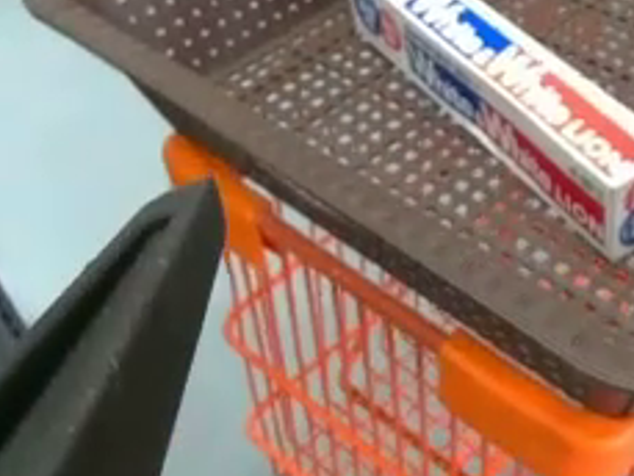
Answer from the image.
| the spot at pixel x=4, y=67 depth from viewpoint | 1.759 meters |
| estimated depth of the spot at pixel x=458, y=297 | 0.285 meters |
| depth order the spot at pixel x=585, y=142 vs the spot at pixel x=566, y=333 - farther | the spot at pixel x=585, y=142 |
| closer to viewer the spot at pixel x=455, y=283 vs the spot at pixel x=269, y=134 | the spot at pixel x=455, y=283 |
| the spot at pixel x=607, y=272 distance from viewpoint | 0.360 meters |
